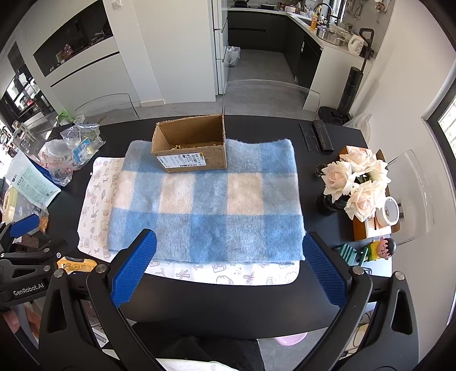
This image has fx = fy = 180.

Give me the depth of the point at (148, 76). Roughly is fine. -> approx. 1433 millimeters
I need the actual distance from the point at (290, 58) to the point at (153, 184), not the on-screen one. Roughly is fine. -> approx. 2632 millimeters
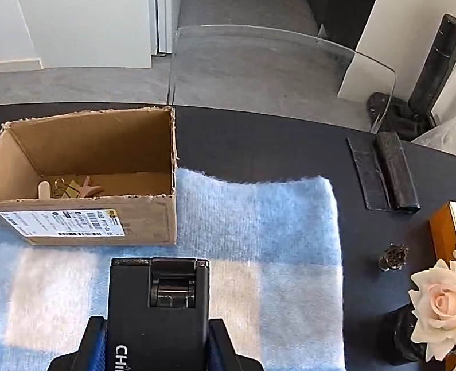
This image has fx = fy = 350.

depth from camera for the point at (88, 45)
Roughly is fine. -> approx. 1562 millimeters
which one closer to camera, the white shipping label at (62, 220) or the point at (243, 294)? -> the white shipping label at (62, 220)
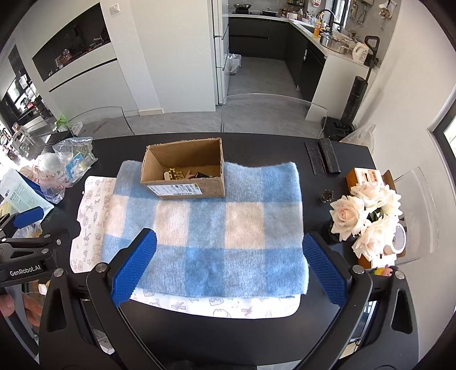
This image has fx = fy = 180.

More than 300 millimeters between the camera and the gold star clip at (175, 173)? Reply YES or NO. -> YES
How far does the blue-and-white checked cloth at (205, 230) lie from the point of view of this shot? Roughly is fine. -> approx. 447 millimeters
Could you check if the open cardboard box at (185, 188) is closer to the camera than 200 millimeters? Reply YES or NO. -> NO
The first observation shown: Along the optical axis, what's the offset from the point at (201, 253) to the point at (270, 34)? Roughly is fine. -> approx. 1628 millimeters
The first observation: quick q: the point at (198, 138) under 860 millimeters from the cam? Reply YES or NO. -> YES
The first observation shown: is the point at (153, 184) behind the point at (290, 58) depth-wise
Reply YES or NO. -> NO
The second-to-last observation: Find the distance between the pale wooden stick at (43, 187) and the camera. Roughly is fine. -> approx. 427 millimeters
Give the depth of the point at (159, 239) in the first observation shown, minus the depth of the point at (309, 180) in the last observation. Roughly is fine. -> -100 millimeters
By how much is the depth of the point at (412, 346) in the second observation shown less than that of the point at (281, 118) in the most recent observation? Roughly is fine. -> 292 millimeters
